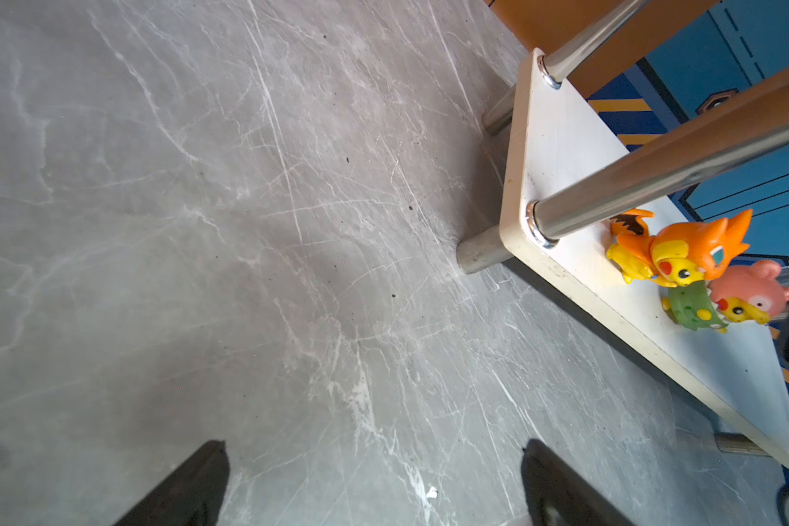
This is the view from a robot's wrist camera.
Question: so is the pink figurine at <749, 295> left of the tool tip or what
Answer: No.

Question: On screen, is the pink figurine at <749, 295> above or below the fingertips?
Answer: The pink figurine at <749, 295> appears above the fingertips in the image.

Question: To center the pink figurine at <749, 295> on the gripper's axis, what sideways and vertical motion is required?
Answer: You'd move 26.6 cm to the right and 2.3 cm down.

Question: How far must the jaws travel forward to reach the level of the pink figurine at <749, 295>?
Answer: Something like 12.8 cm.

